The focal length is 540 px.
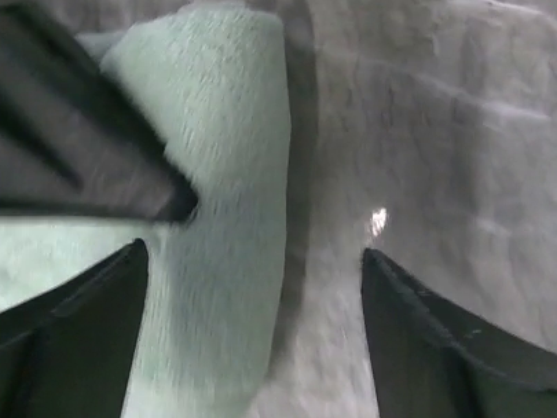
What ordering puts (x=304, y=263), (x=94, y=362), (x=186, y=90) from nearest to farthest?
1. (x=94, y=362)
2. (x=186, y=90)
3. (x=304, y=263)

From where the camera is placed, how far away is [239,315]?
0.560 feet

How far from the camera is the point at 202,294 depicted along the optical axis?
0.17 meters

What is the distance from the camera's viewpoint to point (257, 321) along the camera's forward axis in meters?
0.17

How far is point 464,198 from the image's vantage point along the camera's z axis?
0.17 m

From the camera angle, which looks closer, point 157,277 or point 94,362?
point 94,362

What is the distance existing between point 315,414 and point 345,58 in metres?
0.13

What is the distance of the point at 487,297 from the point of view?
0.573ft

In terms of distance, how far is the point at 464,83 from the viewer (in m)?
0.17

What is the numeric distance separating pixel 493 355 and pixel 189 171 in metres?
0.11

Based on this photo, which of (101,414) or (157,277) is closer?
(101,414)

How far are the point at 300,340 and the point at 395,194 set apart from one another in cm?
6.6

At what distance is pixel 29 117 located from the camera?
151 millimetres

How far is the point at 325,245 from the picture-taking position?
19.2 centimetres

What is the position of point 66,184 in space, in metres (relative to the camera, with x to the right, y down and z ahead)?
(-0.063, -0.007, 0.158)

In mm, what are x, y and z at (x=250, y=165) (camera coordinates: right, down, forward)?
(-8, -13, 164)

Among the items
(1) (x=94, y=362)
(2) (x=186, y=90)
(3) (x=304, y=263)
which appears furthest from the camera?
(3) (x=304, y=263)

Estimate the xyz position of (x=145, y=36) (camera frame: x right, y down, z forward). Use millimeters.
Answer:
(-41, -53, 163)

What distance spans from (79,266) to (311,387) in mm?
107

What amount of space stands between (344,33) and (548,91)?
2.56 inches

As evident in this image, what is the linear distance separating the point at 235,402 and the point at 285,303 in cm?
4.1

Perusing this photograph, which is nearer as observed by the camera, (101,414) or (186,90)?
(101,414)

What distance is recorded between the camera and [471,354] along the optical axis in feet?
0.26
